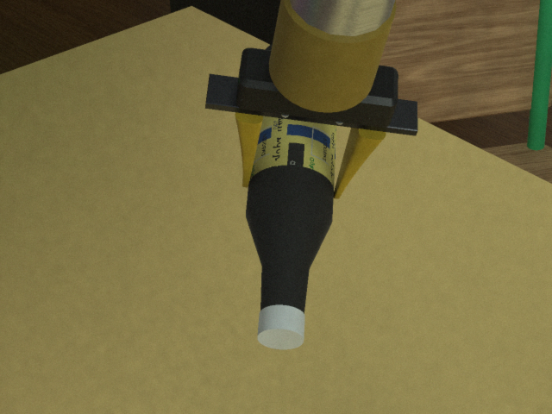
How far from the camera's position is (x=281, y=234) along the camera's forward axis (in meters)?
0.727

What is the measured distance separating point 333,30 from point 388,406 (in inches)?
15.22

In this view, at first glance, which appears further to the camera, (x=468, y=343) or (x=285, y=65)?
(x=468, y=343)

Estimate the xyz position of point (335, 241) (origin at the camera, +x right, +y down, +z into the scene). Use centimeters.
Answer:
(5.7, 3.3, 106.4)

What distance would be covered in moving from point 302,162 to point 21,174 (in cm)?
54.0

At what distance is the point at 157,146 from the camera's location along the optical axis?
1.234m

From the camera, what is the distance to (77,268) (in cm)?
105.0

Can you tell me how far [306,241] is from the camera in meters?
0.729

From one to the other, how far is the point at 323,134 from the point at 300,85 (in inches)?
5.63

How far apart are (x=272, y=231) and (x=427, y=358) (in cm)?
25.3

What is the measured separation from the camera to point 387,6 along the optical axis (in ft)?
1.921

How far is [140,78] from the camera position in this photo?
54.15 inches

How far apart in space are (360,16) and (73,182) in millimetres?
661

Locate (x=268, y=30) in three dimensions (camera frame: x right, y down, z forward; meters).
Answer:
(-0.020, -0.475, 2.960)

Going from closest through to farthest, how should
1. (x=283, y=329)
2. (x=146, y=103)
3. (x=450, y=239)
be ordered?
(x=283, y=329) → (x=450, y=239) → (x=146, y=103)

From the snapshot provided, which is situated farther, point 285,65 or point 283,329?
point 283,329

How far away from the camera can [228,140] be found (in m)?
1.237

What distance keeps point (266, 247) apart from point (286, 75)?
0.143 meters

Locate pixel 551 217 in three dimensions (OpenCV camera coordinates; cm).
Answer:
(27.0, 1.1, 107.6)

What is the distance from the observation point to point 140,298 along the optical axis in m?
1.006

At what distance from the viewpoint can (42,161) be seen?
122.0cm

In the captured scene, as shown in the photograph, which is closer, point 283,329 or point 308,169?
point 283,329

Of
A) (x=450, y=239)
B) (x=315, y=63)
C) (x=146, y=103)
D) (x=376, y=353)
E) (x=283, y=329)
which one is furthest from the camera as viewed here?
(x=146, y=103)
